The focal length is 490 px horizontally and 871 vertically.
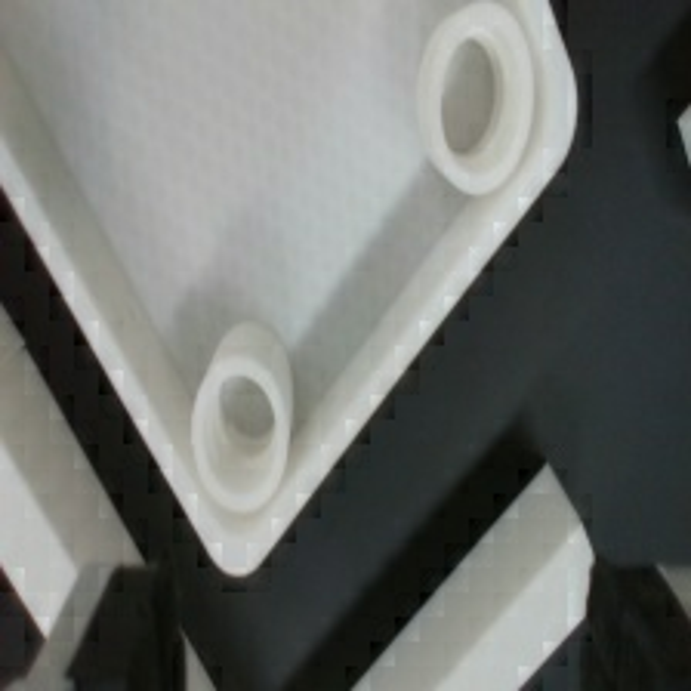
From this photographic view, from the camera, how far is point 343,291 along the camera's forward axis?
7.38 inches

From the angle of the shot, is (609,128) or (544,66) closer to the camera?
(544,66)

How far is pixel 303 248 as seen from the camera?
18.4 cm

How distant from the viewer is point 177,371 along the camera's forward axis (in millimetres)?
189

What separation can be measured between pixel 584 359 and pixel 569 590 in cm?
5.2

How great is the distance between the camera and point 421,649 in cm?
19.6

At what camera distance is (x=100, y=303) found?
0.162 meters

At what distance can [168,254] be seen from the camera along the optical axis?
0.182 m

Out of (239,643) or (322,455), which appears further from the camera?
(239,643)

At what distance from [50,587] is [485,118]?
7.15 inches

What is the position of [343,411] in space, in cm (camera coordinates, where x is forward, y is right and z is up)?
(17.0, -0.2, -1.4)

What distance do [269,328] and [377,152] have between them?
0.183 ft

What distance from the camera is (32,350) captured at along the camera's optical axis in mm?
186

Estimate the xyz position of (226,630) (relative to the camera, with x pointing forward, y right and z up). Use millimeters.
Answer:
(210, -53, -70)

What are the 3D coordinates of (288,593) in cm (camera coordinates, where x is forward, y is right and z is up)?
(20.8, -2.7, -6.1)

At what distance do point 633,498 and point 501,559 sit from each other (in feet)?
0.219

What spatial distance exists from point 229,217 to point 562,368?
0.447 ft

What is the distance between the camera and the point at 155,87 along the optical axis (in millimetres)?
172

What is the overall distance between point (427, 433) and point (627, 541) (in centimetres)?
9.5

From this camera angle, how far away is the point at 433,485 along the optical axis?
20.4cm

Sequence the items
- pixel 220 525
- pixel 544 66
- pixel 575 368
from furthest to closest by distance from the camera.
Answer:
pixel 575 368
pixel 220 525
pixel 544 66

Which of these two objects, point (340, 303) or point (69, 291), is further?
point (340, 303)

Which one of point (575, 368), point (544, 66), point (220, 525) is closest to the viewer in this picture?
point (544, 66)
